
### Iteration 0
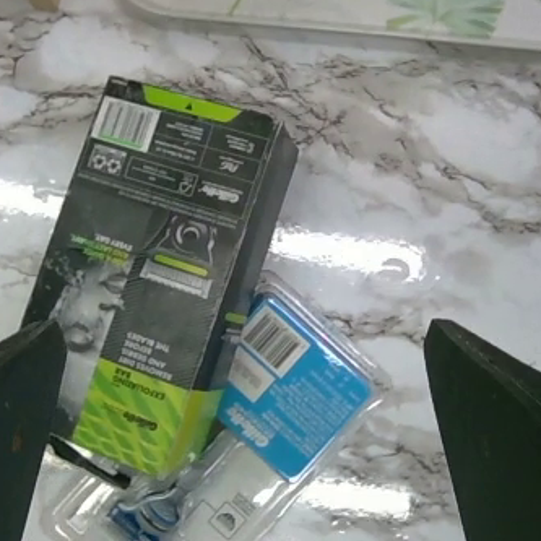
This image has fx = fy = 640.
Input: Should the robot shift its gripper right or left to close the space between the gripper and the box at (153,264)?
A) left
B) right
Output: A)

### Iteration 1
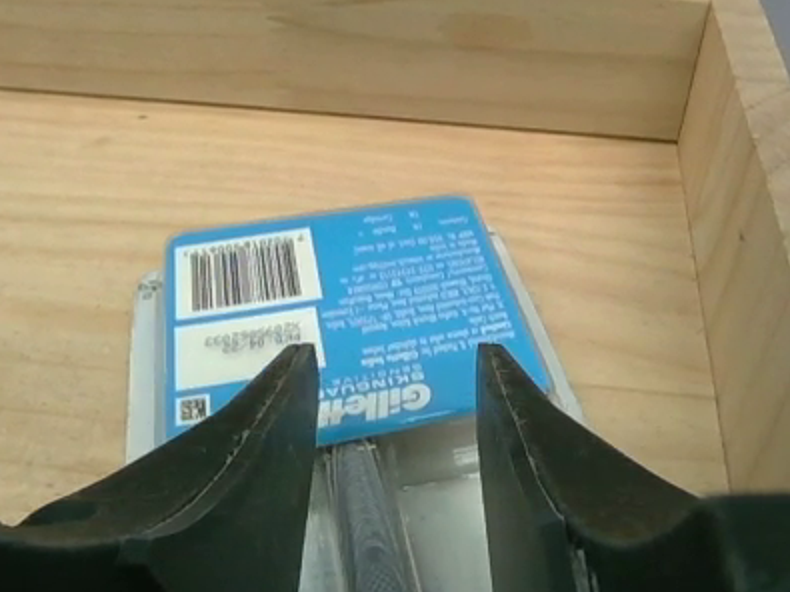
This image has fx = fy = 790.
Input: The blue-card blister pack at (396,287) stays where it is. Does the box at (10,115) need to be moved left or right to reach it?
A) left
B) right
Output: B)
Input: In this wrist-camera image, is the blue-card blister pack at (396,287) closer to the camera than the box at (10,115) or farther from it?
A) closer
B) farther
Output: A)

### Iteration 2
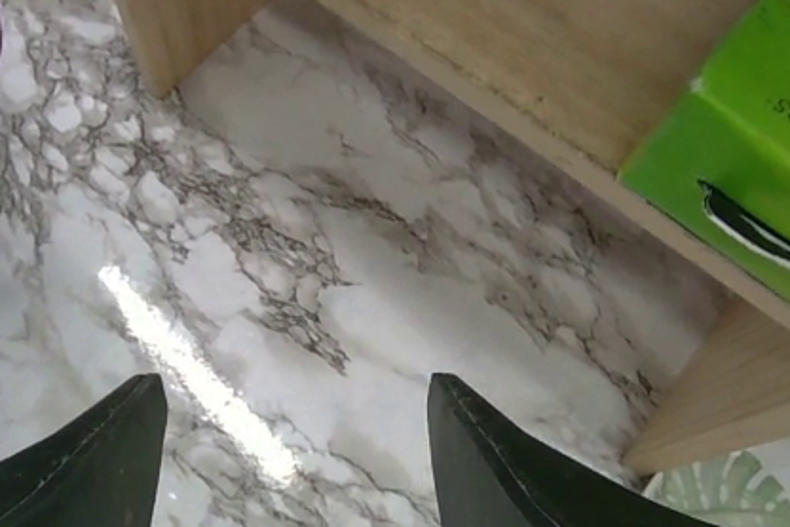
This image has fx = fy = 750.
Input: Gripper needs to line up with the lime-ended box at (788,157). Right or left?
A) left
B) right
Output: B)
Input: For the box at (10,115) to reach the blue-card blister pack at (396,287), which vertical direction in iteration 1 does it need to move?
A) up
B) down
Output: B)
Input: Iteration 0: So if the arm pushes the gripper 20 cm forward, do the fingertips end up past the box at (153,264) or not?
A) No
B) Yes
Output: B)
